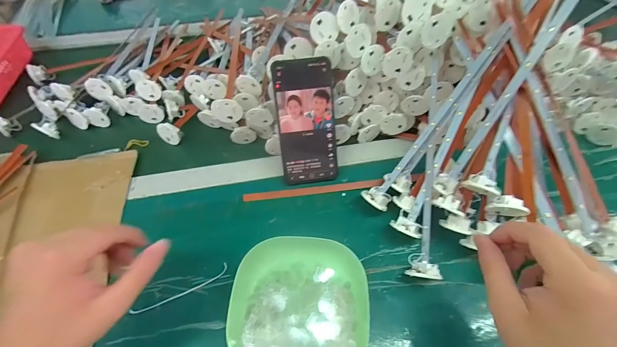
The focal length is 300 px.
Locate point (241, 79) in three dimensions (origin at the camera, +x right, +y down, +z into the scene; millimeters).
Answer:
(-97, -134, 431)

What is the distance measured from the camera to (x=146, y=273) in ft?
0.822

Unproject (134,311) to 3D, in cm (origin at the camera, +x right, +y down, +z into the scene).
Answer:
(-19.1, 15.2, 32.9)

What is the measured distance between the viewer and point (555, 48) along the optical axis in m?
0.400

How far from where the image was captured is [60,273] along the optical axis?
0.207m

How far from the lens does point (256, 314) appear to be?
32.4cm

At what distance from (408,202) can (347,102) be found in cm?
16.3

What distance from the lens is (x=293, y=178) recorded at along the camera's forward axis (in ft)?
1.381

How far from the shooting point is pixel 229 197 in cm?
41.6

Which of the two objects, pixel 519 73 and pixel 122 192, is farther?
pixel 122 192

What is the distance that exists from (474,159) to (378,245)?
0.151 m

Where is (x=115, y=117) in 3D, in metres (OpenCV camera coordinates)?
(-0.333, -0.096, 0.516)

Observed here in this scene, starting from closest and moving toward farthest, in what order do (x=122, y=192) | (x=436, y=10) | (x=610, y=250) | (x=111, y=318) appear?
1. (x=111, y=318)
2. (x=610, y=250)
3. (x=436, y=10)
4. (x=122, y=192)

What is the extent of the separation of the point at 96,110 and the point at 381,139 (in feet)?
1.520

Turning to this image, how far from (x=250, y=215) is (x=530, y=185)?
1.075 feet

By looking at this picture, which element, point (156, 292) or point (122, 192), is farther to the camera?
point (122, 192)

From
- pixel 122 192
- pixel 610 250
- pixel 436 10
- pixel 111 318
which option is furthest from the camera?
pixel 122 192

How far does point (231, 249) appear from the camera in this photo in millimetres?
372

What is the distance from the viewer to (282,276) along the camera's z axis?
355mm

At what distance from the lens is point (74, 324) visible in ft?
0.707

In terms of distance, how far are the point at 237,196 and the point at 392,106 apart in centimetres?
26.7

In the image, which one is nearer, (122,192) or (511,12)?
(511,12)

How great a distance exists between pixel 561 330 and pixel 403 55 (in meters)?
0.303
